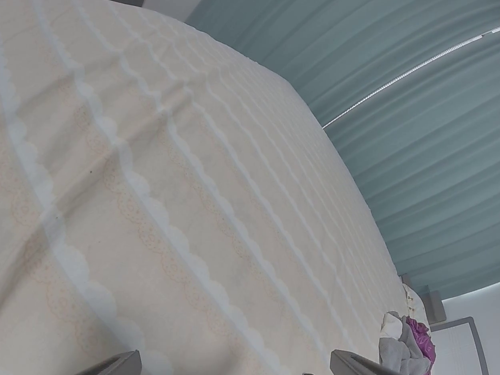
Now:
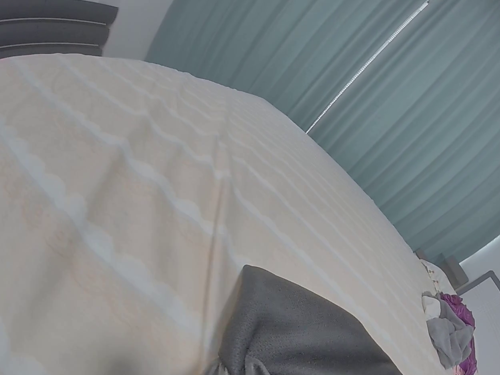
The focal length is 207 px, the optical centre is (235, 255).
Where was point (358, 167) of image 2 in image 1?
[367, 175]
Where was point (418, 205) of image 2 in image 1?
[417, 230]
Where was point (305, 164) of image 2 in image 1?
[292, 141]
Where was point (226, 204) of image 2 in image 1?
[149, 131]
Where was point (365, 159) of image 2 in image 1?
[376, 169]
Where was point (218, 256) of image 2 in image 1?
[109, 164]
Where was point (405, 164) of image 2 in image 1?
[415, 185]
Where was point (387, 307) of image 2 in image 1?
[326, 299]
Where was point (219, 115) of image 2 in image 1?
[208, 70]
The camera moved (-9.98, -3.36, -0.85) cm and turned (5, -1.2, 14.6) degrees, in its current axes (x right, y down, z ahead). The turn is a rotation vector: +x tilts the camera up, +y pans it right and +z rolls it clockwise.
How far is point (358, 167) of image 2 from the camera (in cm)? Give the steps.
Same point in image 1: (367, 175)
Lens distortion: too large to triangulate
Depth by eye ≈ 130.0 cm
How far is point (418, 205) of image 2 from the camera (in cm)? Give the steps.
Same point in image 1: (417, 230)
Lens distortion: too large to triangulate
Depth by eye ≈ 123.1 cm
